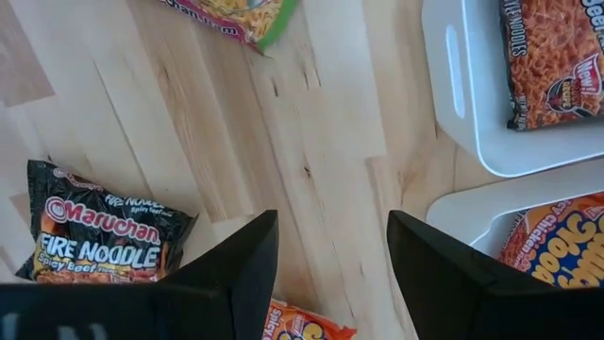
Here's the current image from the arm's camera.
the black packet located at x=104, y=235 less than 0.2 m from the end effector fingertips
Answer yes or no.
no
